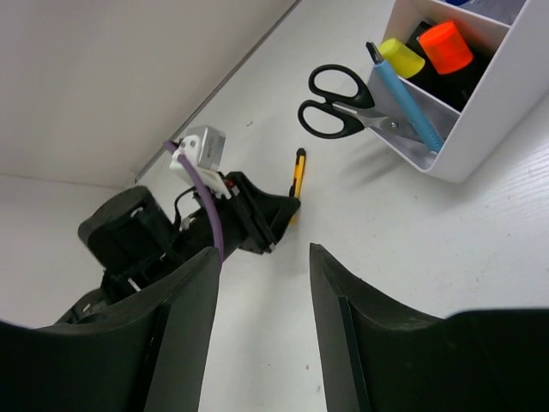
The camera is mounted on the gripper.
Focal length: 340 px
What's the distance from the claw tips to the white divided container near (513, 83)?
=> 21.4 cm
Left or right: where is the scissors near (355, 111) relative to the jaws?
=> Right
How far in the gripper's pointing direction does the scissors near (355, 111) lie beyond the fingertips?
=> 17.8 cm
